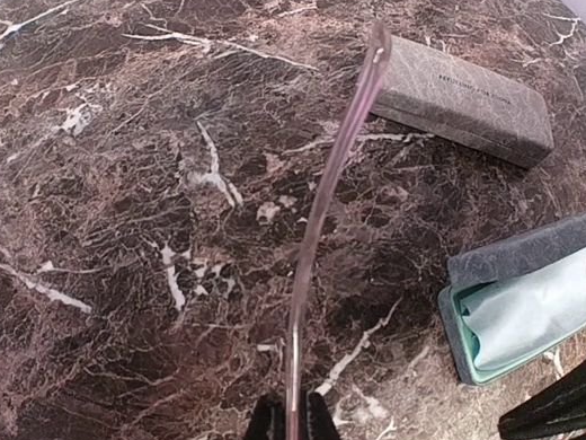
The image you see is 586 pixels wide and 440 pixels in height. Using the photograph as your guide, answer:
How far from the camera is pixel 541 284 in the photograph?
9.35 inches

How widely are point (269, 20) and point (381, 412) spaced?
12.45 inches

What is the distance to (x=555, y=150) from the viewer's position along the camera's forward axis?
0.30 meters

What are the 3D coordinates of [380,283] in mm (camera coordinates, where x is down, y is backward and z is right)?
(39, -232, 54)

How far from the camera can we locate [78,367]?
0.19m

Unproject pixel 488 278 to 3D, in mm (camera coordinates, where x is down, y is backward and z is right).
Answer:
(30, -177, 98)

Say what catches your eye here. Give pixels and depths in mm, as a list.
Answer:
- closed grey case (461, 102): 258 mm
- open grey case (527, 310): 229 mm

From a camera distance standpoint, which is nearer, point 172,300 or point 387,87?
point 172,300

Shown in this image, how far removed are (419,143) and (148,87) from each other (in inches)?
8.28

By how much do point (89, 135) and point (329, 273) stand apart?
0.19m

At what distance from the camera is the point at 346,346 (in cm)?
21.4

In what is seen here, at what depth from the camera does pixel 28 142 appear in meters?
0.23

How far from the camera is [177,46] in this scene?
28.6cm

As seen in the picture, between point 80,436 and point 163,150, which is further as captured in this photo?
point 163,150

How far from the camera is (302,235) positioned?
237mm

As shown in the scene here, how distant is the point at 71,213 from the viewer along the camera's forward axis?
0.722ft

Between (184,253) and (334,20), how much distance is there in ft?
0.82

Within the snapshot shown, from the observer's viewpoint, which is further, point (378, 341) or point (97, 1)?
point (97, 1)
